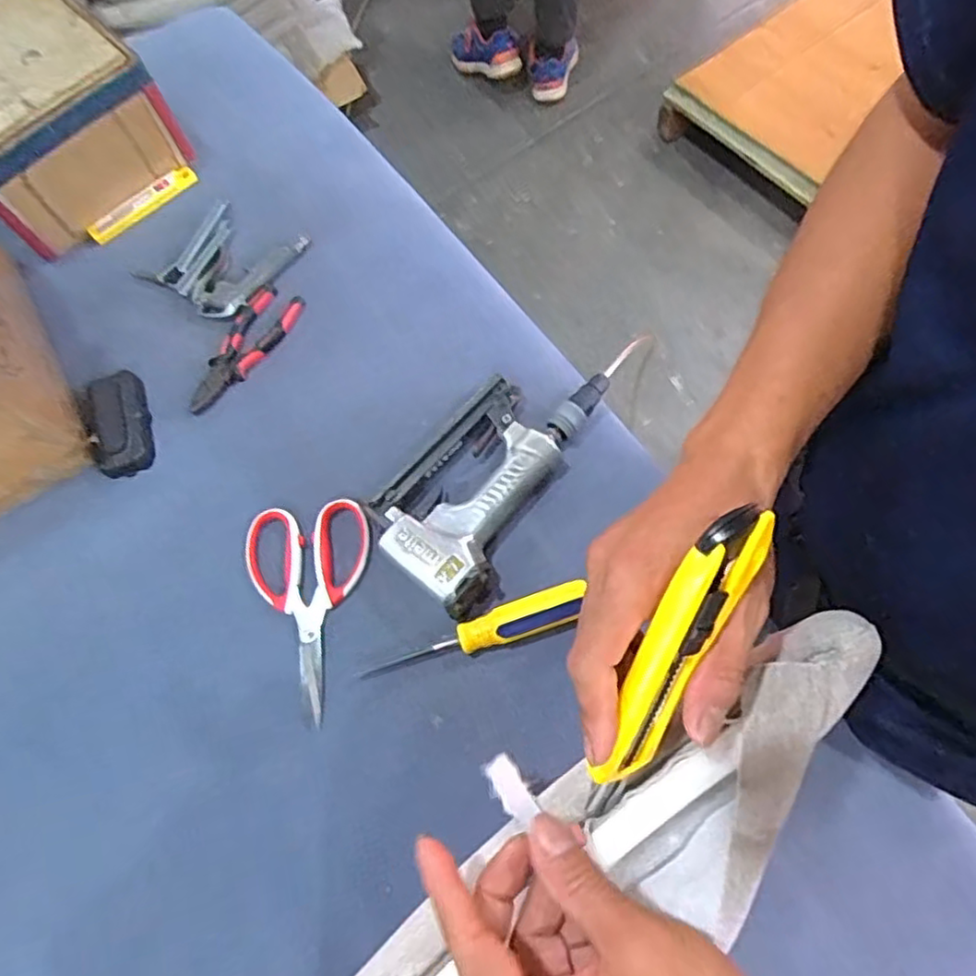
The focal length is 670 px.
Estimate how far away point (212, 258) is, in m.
0.718
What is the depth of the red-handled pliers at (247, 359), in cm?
67.7
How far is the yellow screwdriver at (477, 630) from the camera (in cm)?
54.4
